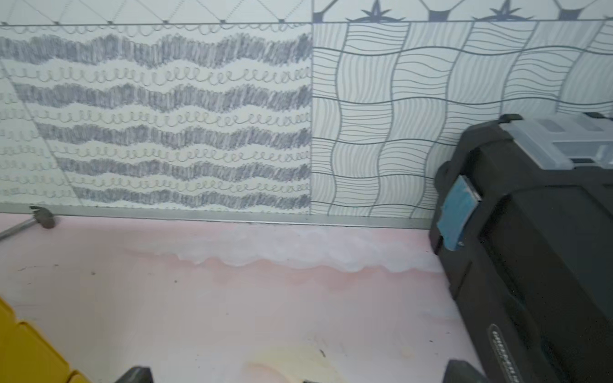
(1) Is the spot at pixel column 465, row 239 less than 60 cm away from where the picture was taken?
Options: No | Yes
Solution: Yes
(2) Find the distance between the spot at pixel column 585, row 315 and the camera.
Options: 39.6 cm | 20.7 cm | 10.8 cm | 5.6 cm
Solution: 20.7 cm
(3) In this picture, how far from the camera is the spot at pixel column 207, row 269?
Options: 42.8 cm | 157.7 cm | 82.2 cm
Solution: 42.8 cm
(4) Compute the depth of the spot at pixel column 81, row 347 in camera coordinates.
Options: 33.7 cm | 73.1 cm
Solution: 33.7 cm
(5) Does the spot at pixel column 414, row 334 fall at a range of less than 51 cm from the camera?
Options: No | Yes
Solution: Yes
